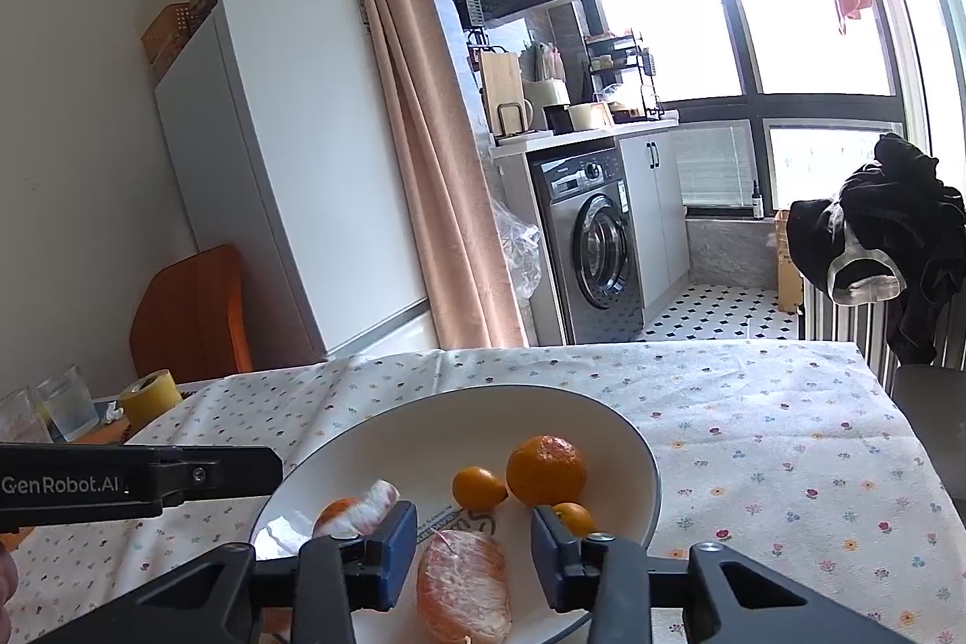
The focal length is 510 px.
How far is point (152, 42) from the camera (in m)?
0.925
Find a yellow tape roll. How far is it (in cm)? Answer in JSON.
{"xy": [150, 395], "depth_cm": 51.8}
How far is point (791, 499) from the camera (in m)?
0.215
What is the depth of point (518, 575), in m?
0.223
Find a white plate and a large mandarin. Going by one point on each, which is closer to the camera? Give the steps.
White plate: pixel (457, 407), depth ≈ 31.9 cm
Large mandarin: pixel (546, 469), depth ≈ 24.1 cm
Compare the depths: 24.1 < 31.9
Closer: large mandarin
